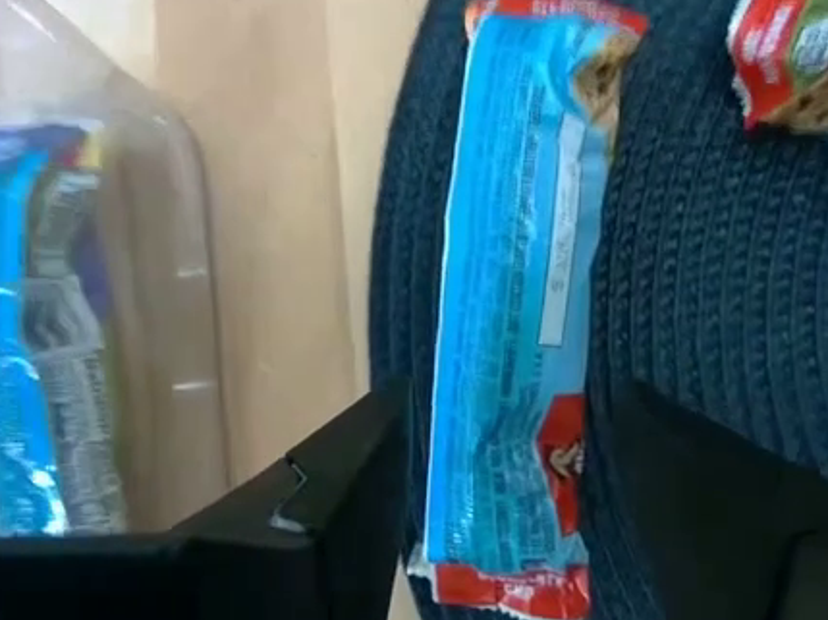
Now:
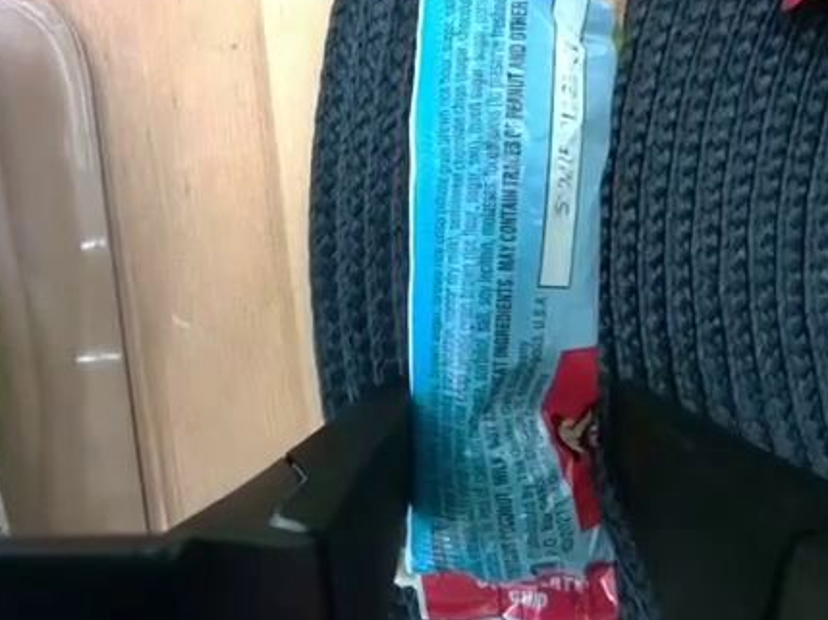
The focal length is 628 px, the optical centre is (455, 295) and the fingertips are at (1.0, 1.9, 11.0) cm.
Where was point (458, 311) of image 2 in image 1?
[474, 360]
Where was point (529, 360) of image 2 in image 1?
[527, 400]
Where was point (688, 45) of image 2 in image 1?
[670, 153]
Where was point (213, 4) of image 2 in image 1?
[300, 121]
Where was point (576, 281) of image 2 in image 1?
[567, 341]
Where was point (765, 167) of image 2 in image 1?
[733, 250]
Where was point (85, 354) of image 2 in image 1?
[178, 383]
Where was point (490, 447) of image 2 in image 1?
[493, 465]
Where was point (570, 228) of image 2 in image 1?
[563, 301]
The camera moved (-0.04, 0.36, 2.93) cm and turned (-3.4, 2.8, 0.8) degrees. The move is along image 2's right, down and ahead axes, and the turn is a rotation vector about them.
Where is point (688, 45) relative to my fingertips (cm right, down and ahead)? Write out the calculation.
In image 1: (670, 153)
Lens distortion: small
Corrected for the turn = (670, 153) rotated by (3.4, -2.8, -0.8) degrees = (637, 113)
Disparity in y = 113 - 45 = 68 px
Pixels from centre = 113 - 295 = -182 px
Depth = (focal length * move down - pixels from centre * move ahead) / disparity = (628 * 0.36 - (-182) * 2.93) / 68 = (226.08 - (-533.26)) / 68 = 759.34 / 68 = 11.2 cm
Right of the camera = (x - centre x) * depth / focal length = (688 - 455) * 11.2 / 628 = 4.2 cm
Down from the camera = (y - centre y) * depth / focal length = (45 - 295) * 11.2 / 628 = -4.5 cm
Offset = (right, down, depth) - fingertips = (4.2, -4.5, 11.2) - (1.0, 1.9, 11.0) = (3.2, -6.4, 0.2) cm
Would the fingertips close on that exact spot? no
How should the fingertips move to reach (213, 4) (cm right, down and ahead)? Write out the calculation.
In image 1: (300, 121)
Lens distortion: small
Corrected for the turn = (300, 121) rotated by (3.4, -2.8, -0.8) degrees = (261, 80)
Disparity in y = 80 - 4 = 76 px
Pixels from centre = 80 - 295 = -215 px
Depth = (focal length * move down - pixels from centre * move ahead) / disparity = (628 * 0.36 - (-215) * 2.93) / 76 = (226.08 - (-629.95)) / 76 = 856.03 / 76 = 11.3 cm
Right of the camera = (x - centre x) * depth / focal length = (213 - 455) * 11.3 / 628 = -4.4 cm
Down from the camera = (y - centre y) * depth / focal length = (4 - 295) * 11.3 / 628 = -5.2 cm
Offset = (right, down, depth) - fingertips = (-4.4, -5.2, 11.3) - (1.0, 1.9, 11.0) = (-5.4, -7.1, 0.3) cm
Would the fingertips close on that exact spot? no
